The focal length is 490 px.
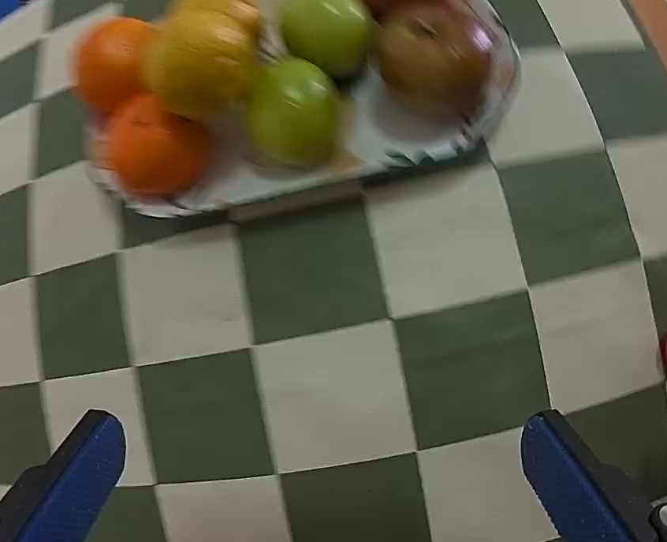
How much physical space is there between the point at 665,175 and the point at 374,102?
193 mm

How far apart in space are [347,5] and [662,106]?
0.723 feet

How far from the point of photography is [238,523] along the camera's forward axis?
9.76 inches

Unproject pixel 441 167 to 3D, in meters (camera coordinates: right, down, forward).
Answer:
(0.063, -0.060, 0.271)

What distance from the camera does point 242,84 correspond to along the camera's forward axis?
0.224 metres

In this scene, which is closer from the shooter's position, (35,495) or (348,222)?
(35,495)

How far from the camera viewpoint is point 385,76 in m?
0.238

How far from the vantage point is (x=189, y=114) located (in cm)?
22.7

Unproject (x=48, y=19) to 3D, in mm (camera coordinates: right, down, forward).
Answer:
(-256, -229, 339)

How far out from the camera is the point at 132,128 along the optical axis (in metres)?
0.238

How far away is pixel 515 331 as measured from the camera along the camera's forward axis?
250 mm

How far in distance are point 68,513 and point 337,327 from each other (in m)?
0.194

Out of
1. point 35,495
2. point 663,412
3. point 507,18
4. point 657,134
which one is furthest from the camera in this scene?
point 507,18

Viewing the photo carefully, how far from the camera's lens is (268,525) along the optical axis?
0.246 meters

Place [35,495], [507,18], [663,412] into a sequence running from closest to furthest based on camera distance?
[35,495], [663,412], [507,18]

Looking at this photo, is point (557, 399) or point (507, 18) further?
point (507, 18)

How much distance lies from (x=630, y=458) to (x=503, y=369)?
0.327 ft

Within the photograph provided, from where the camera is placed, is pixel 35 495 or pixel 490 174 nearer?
pixel 35 495

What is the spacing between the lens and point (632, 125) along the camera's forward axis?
26.1cm

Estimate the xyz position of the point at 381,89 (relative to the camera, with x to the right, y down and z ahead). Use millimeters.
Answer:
(29, -108, 275)

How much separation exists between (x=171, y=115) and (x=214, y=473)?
20.1 cm

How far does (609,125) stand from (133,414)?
1.139ft

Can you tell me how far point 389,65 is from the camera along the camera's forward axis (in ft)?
0.754
